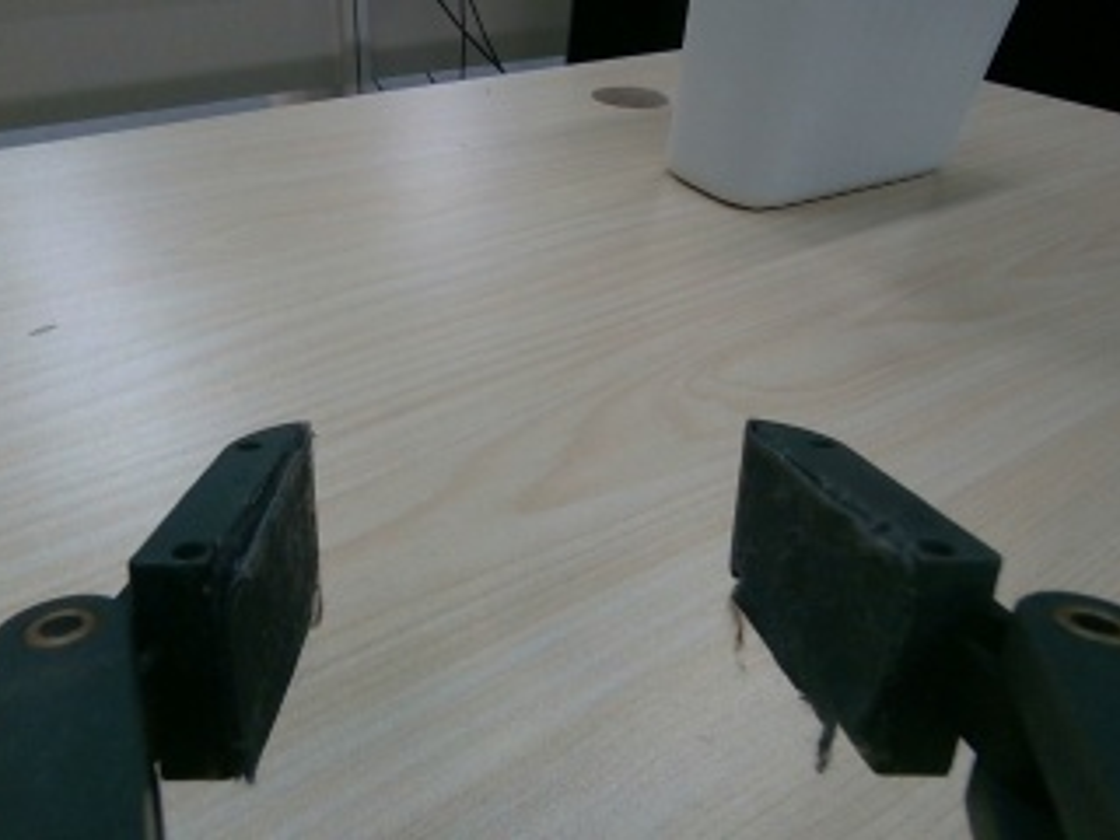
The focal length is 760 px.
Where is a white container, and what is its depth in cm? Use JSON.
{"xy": [827, 89], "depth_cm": 30.9}
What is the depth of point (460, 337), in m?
0.255
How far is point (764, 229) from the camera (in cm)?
32.9
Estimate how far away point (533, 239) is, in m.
0.316
